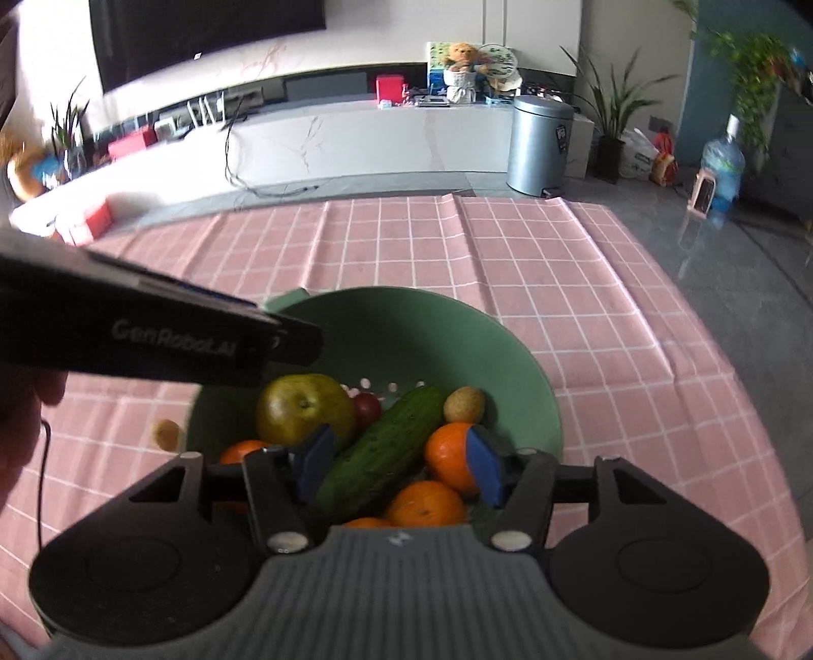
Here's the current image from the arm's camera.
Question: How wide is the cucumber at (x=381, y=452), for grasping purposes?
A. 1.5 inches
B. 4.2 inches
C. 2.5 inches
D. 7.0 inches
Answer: A

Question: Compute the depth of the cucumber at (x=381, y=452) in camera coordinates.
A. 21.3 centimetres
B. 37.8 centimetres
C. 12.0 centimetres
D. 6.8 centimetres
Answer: A

